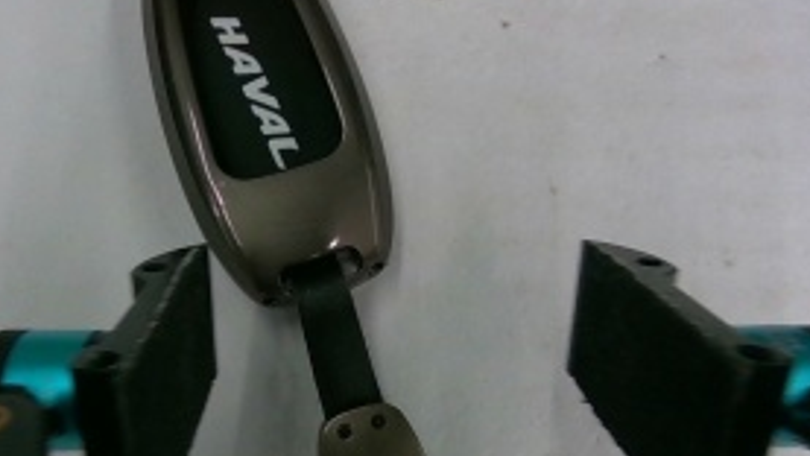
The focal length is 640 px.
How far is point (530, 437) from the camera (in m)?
0.131
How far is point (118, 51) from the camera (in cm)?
14.6
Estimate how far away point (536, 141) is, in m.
0.145
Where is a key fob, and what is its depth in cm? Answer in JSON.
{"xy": [264, 109], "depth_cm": 12.7}
